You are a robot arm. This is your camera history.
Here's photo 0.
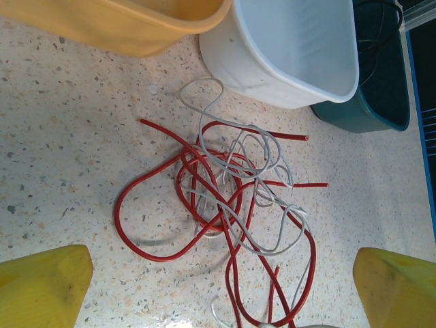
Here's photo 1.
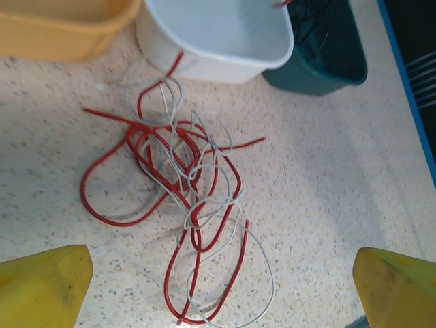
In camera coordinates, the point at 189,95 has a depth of 280 millimeters.
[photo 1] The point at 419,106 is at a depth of 632 millimeters.
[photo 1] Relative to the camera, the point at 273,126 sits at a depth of 336 millimeters.
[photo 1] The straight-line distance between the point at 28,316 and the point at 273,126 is 307 millimeters.
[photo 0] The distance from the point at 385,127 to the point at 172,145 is 264 millimeters.
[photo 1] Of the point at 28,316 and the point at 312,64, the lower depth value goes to the point at 28,316.
